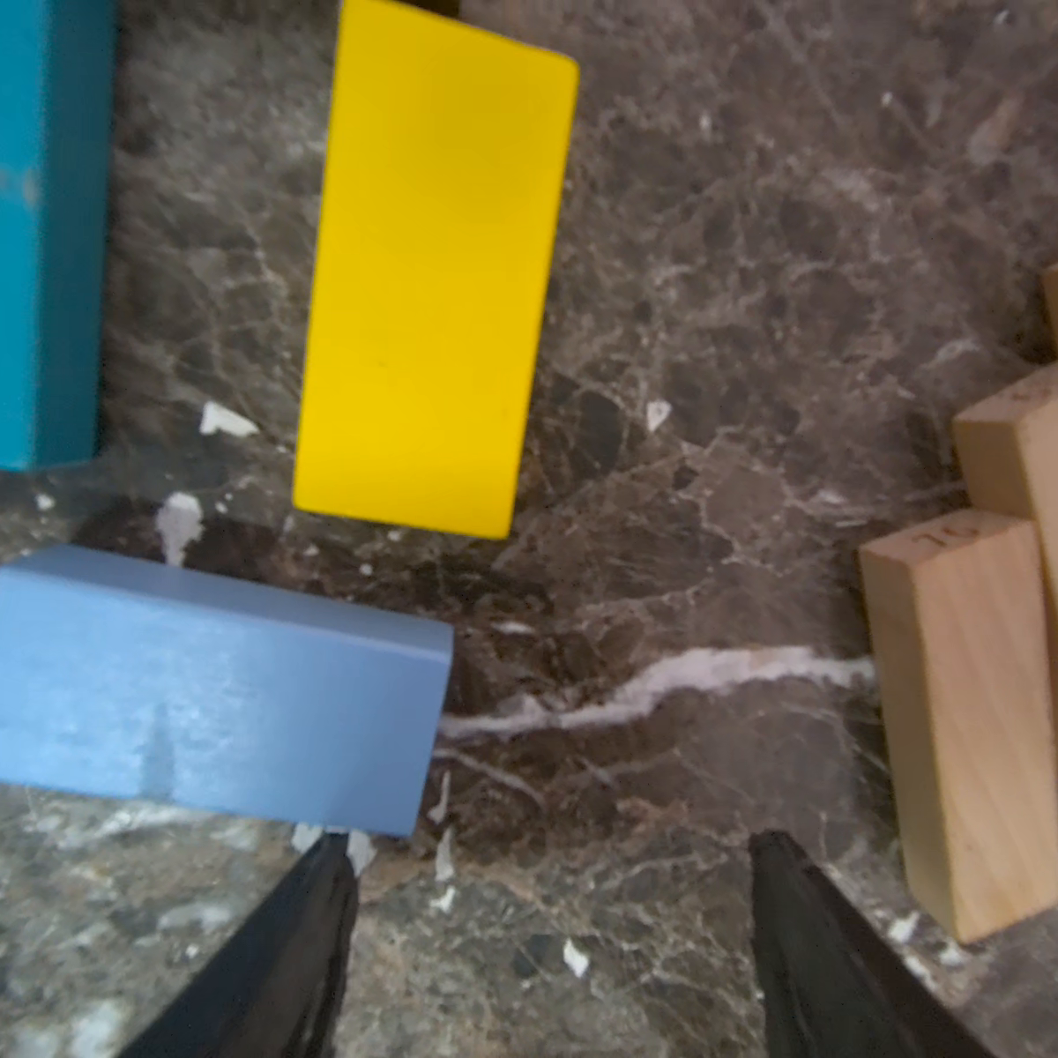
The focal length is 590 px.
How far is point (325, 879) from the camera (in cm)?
8.4
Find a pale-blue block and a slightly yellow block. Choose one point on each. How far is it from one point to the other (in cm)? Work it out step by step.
Pale-blue block: pixel (189, 689), depth ≈ 8.3 cm
Slightly yellow block: pixel (454, 104), depth ≈ 7.5 cm
Difference in the image plane ≈ 8.0 cm
Depth difference = 8.3 - 7.5 = 0.8 cm
Distance = sqrt(difference in the image plane^2 + depth difference^2) = sqrt(8.0^2 + 0.8^2) = 8.0 cm
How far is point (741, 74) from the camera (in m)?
0.10
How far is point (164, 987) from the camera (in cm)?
10.5
